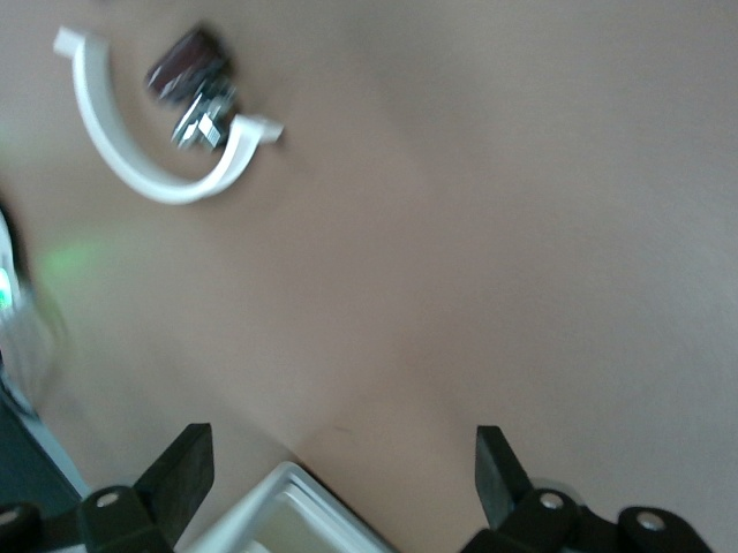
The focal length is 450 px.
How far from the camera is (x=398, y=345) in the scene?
1.171 ft

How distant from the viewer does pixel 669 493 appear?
12.46 inches

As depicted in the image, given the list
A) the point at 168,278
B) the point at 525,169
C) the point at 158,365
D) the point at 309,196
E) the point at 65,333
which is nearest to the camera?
the point at 525,169

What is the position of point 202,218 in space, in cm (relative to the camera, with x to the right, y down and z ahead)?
(-14.7, -5.4, 38.4)

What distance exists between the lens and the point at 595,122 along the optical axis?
24.9cm

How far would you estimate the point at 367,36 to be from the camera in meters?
0.278

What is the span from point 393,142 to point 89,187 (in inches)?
12.26

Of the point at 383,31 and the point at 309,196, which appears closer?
the point at 383,31

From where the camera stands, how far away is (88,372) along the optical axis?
21.51 inches

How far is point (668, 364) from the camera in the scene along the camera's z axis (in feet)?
0.930

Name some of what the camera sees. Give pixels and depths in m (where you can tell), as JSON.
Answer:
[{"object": "cabinet", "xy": [283, 517], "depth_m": 0.440}, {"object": "white C-shaped ring", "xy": [147, 164]}]

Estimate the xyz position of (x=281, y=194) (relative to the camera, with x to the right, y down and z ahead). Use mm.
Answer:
(-70, -67, 345)

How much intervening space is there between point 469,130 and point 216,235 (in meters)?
0.230

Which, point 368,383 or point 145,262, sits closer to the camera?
point 368,383

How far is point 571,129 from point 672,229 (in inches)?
3.23

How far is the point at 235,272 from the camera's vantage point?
394 mm

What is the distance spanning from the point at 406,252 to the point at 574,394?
156 millimetres

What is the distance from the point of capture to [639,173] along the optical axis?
0.250m
